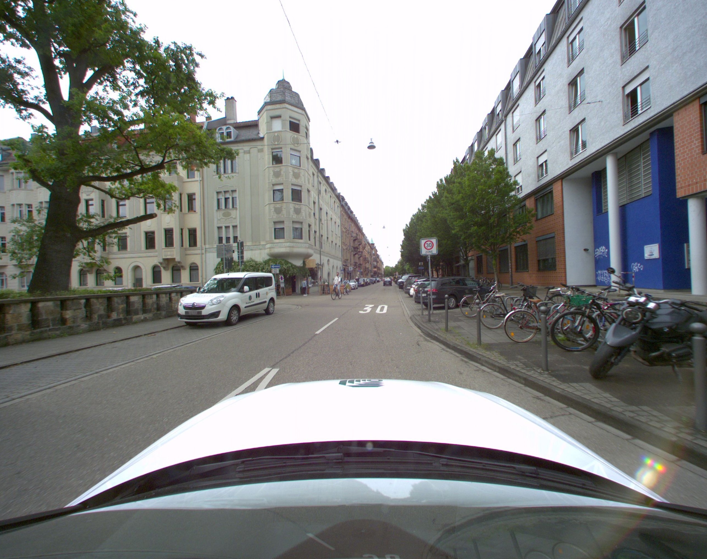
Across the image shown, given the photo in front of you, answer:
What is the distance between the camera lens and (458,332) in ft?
21.9

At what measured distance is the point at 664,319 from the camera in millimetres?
3183

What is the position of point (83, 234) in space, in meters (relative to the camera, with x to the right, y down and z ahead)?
(-11.86, -1.94, 11.96)

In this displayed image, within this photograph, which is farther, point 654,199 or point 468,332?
point 654,199

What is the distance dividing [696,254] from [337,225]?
133 ft

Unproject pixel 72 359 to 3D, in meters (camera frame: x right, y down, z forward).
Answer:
(-5.73, 1.61, 5.57)

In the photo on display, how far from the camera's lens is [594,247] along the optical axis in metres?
16.3

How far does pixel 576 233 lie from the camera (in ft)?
54.6

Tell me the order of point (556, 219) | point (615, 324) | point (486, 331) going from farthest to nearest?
point (556, 219)
point (486, 331)
point (615, 324)

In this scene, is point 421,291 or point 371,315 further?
point 421,291

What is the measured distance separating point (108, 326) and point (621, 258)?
2187 cm

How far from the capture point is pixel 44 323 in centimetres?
717

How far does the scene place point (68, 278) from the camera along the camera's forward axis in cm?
1148

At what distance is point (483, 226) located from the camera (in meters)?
18.1

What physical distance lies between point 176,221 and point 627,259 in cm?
3526

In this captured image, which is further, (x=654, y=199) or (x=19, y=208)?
(x=19, y=208)

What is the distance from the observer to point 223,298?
899 cm

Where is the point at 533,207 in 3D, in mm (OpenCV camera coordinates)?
(12131, -4756, 17742)

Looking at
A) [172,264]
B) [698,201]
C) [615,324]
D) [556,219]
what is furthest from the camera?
[172,264]

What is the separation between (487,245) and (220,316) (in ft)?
57.1

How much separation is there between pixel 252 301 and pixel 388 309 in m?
6.52

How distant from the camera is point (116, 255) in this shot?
29604mm

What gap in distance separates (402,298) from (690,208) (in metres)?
14.1
